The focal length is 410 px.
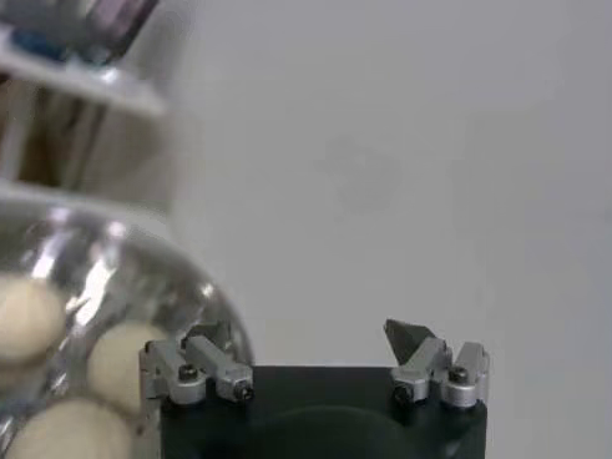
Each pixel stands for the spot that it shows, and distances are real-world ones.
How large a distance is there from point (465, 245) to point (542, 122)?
0.131m

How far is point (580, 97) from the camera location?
1.182ft

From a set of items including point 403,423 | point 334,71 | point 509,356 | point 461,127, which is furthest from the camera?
point 334,71

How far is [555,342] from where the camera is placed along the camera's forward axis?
34.2 centimetres

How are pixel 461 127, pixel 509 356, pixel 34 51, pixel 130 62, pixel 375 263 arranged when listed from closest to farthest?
1. pixel 509 356
2. pixel 461 127
3. pixel 375 263
4. pixel 34 51
5. pixel 130 62

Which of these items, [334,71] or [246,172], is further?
[246,172]

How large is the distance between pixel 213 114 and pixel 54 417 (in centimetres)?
70.9

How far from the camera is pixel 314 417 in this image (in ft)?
0.446

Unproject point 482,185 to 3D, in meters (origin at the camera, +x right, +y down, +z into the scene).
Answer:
(0.175, -0.044, 0.411)

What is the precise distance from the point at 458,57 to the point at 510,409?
0.360m

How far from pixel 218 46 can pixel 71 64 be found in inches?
12.33

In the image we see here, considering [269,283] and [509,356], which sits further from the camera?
[269,283]

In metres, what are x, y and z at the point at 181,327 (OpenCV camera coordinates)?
(-0.118, 0.092, 0.381)

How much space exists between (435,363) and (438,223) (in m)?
0.290

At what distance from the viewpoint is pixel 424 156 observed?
468mm

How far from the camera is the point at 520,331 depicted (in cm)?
36.2

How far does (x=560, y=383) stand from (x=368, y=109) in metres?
0.373

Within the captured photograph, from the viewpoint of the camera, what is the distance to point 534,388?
1.135ft

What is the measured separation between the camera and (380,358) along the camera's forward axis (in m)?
0.462

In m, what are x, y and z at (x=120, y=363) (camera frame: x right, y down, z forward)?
(-0.150, 0.108, 0.321)

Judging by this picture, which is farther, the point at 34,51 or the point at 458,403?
the point at 34,51

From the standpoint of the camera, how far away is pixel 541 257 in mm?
361

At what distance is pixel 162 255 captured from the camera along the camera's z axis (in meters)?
0.405
